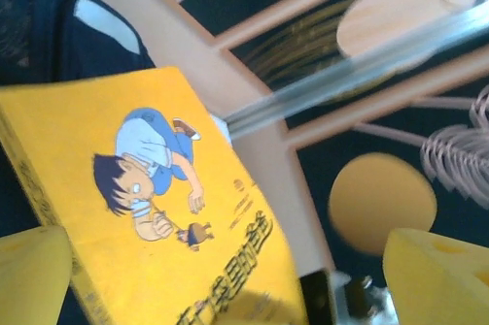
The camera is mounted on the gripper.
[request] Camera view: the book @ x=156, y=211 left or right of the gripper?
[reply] left
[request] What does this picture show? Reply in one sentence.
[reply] A yellow book with a cartoon child on its cover is seen at a tilt between two yellow gripper fingers, with dark panels and pale bars behind it.
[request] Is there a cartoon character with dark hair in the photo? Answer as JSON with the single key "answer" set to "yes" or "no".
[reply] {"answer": "yes"}
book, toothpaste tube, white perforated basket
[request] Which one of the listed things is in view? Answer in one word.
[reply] Book
